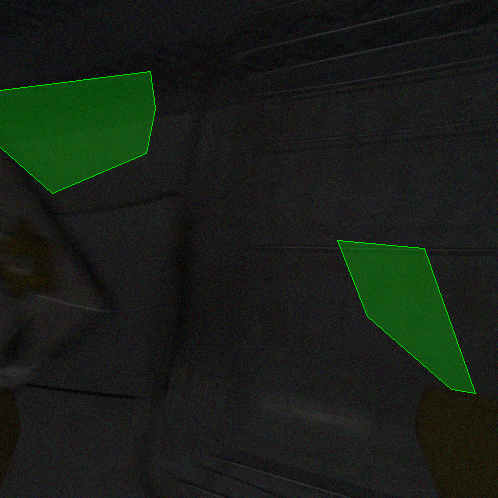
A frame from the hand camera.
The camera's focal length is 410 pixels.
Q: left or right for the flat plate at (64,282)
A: Left
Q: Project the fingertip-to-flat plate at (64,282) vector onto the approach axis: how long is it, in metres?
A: 0.133 m
